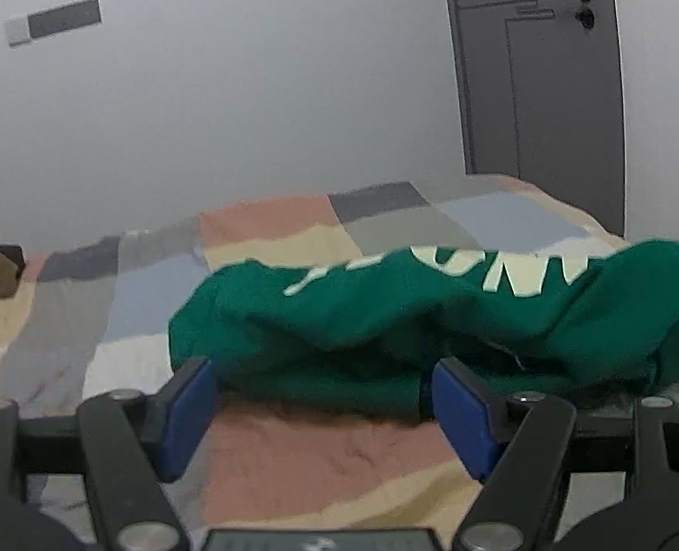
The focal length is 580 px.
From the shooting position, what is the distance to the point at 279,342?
0.540m

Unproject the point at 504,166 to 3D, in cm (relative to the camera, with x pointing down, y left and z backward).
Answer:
(-38.8, -59.7, -204.7)

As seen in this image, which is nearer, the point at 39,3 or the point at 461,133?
the point at 39,3

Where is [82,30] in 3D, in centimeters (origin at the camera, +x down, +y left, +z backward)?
(-83.3, 88.2, -176.4)

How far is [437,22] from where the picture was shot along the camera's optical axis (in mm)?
2128

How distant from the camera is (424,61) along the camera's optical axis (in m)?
2.173

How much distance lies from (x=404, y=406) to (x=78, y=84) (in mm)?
1793

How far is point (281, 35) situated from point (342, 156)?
0.513 m

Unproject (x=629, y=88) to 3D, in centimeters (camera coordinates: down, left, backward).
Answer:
(-45.1, -72.1, -128.0)

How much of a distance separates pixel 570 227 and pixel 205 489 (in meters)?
0.630

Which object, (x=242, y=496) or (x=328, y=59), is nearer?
(x=242, y=496)

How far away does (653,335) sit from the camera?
1.406 feet

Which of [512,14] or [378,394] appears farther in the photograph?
[512,14]

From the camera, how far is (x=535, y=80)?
170.3 cm

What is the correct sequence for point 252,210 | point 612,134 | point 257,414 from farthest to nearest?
point 612,134 → point 252,210 → point 257,414

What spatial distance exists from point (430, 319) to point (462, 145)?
197.3 centimetres

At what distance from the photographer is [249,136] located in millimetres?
2086

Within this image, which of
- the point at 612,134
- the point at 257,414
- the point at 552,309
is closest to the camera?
the point at 552,309

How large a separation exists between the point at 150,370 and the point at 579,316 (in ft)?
1.493

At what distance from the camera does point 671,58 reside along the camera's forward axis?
3.608ft

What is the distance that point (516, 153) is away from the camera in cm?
194.7

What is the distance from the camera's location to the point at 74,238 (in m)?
2.002

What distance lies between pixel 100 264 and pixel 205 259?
0.676 feet
